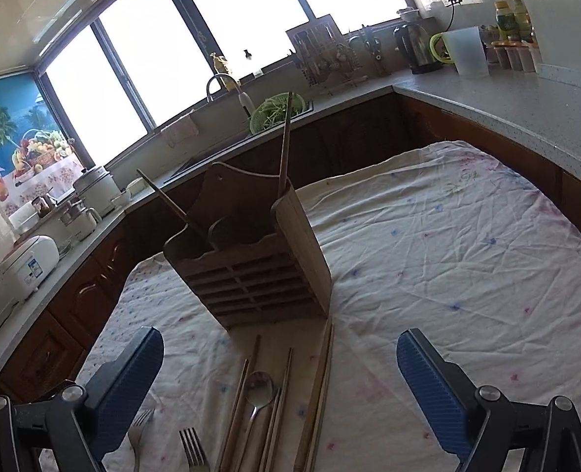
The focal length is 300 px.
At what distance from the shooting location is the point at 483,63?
670 mm

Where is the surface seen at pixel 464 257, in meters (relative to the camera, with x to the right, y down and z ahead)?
(0.190, 0.022, 0.291)

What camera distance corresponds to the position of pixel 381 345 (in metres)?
0.26

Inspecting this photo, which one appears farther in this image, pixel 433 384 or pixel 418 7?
pixel 418 7

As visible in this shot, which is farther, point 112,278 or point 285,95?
point 285,95

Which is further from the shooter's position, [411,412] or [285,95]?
[285,95]

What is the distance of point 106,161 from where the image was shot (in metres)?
2.04

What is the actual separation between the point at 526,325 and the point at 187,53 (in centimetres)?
213.4

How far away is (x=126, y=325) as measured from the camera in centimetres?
49.1

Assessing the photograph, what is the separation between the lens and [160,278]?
59.2 centimetres

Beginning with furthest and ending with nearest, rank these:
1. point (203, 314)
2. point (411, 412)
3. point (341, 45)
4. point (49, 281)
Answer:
point (341, 45) → point (49, 281) → point (203, 314) → point (411, 412)

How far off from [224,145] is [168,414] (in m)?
1.52

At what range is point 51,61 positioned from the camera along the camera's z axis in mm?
1545

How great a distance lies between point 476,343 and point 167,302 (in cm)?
47.0

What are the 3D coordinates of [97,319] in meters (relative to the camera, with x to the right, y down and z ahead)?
(-0.809, 0.348, 1.054)

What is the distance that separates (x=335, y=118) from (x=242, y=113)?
2.373 feet

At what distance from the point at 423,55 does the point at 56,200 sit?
7.446 feet

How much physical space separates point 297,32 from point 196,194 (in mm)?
977

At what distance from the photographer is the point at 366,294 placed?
320 millimetres

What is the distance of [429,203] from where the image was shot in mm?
402

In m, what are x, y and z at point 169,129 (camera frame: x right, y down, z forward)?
(-0.752, -0.671, 1.715)

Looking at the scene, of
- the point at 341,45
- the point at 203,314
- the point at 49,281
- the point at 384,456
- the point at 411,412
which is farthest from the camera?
the point at 341,45

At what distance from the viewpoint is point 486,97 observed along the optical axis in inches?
20.53
